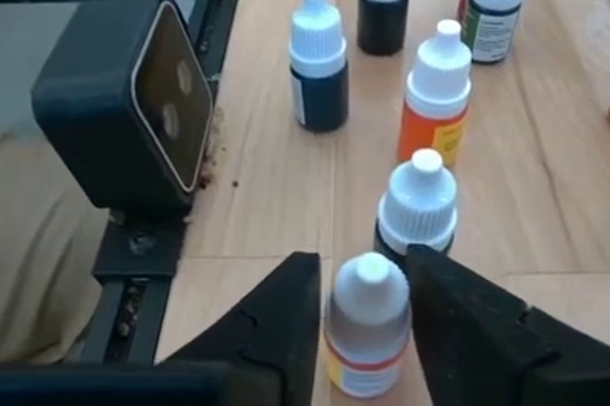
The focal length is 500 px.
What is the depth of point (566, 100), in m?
0.177
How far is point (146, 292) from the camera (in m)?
0.141
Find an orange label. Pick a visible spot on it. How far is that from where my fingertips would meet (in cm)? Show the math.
Where the fingertips would meet: at (364, 263), depth ~ 10.9 cm
Orange label: at (424, 134), depth ~ 14.6 cm
Forward = object depth - fingertip depth = 14.6 - 10.9 = 3.7 cm
Right of the fingertips ~ 2.1 cm
Down from the fingertips ~ -3.1 cm
Total distance = sqrt(forward**2 + right**2 + down**2) = sqrt(3.7**2 + 2.1**2 + (-3.1)**2) = 5.3 cm
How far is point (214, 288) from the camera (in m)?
0.140
